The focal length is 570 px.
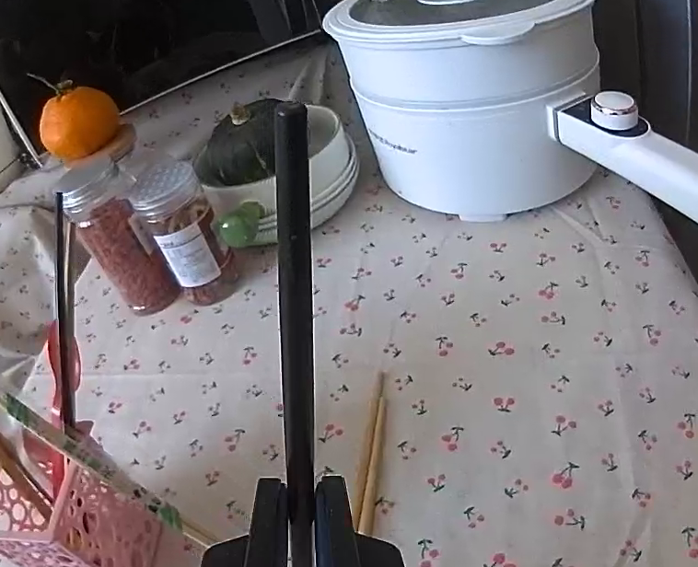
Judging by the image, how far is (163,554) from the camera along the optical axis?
0.32 metres

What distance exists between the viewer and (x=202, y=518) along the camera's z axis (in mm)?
333

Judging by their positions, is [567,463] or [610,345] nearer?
[567,463]

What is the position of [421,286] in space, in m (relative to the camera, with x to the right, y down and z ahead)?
(0.057, 0.002, 0.443)

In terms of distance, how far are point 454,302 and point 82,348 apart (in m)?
0.34

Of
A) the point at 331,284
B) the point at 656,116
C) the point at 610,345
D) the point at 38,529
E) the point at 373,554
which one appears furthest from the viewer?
the point at 656,116

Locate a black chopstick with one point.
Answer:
[293,293]

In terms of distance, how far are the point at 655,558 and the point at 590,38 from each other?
0.37 m

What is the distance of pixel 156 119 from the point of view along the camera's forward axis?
65.0 centimetres

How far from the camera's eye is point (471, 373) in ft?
1.22

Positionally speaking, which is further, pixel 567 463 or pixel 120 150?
pixel 120 150

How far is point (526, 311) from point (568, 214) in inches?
4.71

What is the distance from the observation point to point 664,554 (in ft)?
0.79

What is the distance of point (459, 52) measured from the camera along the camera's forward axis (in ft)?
1.21

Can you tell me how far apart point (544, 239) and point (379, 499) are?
0.25 metres

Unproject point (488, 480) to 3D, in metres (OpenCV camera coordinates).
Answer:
(0.083, 0.112, 0.309)

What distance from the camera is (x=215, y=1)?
57.2 cm

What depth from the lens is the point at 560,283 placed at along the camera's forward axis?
16.09 inches
